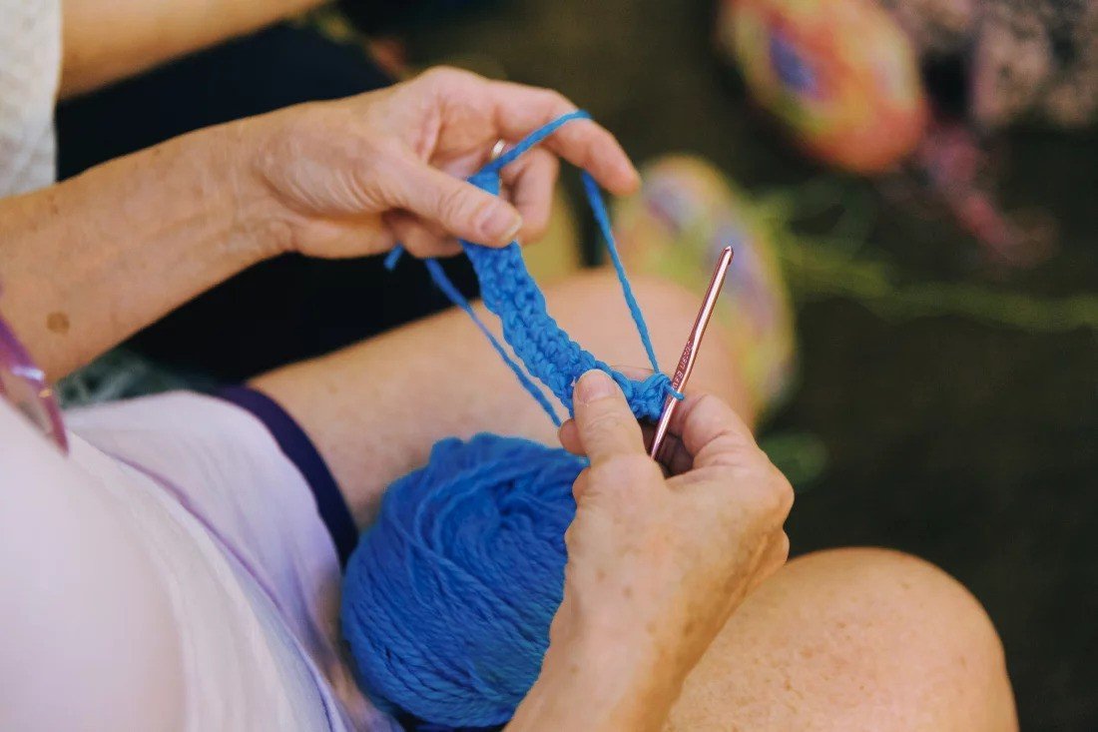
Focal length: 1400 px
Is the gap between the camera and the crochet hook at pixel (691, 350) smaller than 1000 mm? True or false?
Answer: True
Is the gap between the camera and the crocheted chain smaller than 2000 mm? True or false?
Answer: True
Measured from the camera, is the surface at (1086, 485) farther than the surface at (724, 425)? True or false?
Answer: True
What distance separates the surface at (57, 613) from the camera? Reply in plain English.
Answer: 446 mm or so.
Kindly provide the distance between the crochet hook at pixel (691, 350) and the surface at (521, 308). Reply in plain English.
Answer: Just about 92 mm.
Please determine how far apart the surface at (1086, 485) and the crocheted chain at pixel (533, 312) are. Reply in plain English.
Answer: I get 483 mm.
